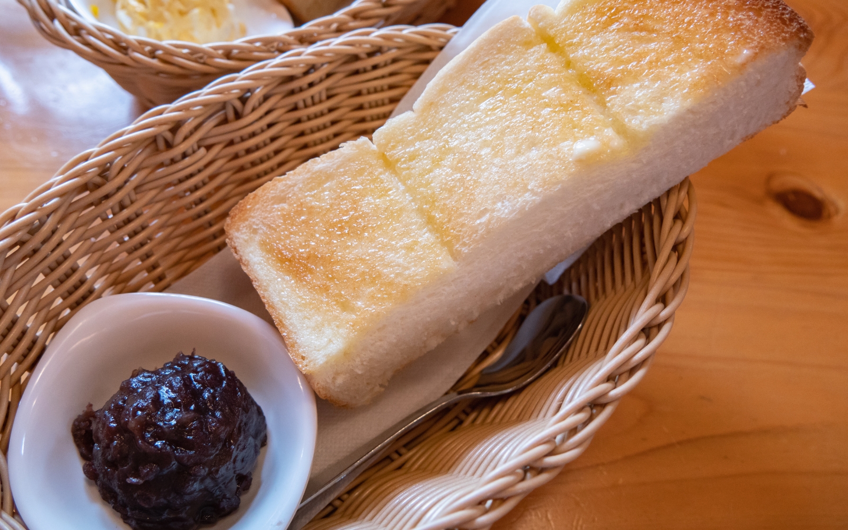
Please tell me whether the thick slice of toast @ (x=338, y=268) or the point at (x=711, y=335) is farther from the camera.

the point at (x=711, y=335)

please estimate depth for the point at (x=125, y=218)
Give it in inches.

about 6.6 inches

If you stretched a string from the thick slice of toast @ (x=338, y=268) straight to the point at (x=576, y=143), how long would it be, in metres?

about 0.064 metres

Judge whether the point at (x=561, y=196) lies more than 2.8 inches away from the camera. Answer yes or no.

yes

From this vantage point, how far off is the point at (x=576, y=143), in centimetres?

about 15.4 centimetres

